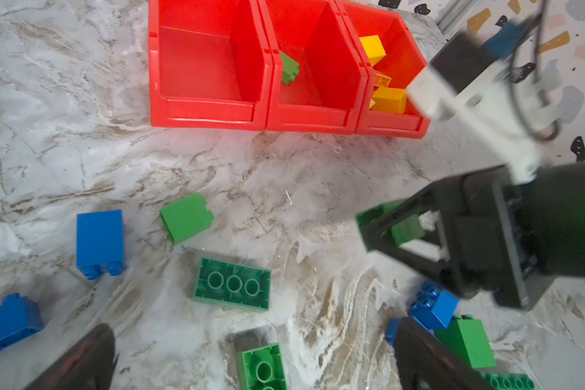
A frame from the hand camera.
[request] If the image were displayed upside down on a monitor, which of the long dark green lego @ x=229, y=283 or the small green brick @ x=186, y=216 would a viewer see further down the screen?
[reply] the small green brick
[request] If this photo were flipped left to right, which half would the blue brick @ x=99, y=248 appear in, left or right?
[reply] right
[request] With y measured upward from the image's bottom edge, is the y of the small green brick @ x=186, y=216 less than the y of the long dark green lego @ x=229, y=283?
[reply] no
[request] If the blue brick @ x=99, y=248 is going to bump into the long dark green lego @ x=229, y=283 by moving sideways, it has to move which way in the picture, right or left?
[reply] right
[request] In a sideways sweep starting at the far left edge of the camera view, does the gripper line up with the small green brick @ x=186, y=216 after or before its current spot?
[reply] before
